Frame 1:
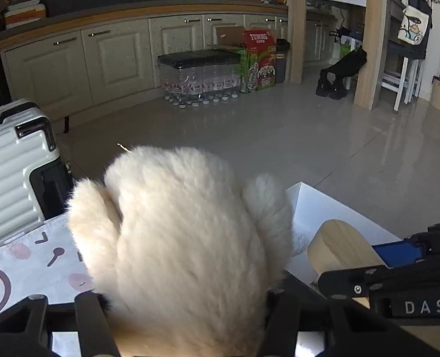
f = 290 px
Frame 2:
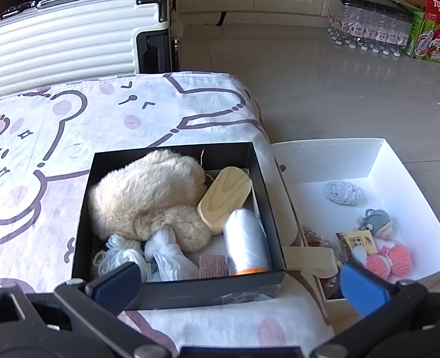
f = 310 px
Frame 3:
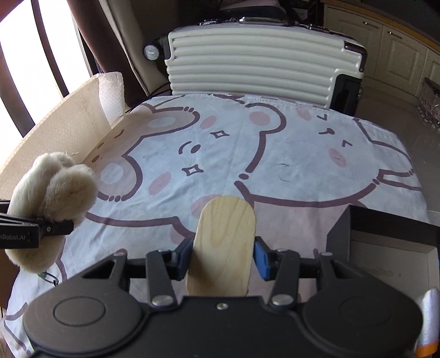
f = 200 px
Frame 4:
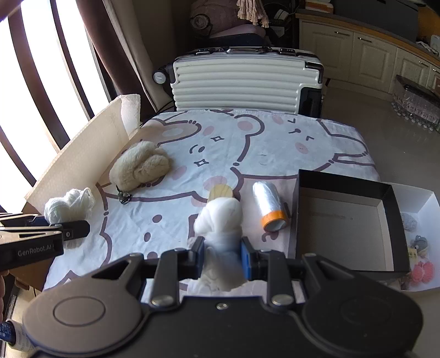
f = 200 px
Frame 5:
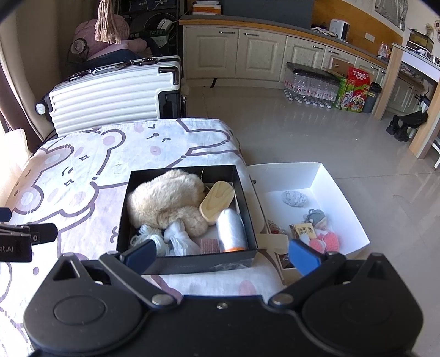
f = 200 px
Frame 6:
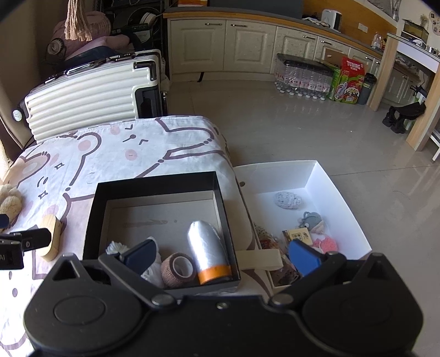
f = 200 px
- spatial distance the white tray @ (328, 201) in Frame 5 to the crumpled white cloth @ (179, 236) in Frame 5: 19.1 inches.
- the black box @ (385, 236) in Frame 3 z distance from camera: 7.8 inches.
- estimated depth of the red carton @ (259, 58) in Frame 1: 61.0 inches.
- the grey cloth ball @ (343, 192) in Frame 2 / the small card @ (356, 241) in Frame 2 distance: 4.7 inches.
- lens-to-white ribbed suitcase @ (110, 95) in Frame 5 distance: 20.7 inches.
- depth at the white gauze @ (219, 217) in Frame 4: 5.2 inches.
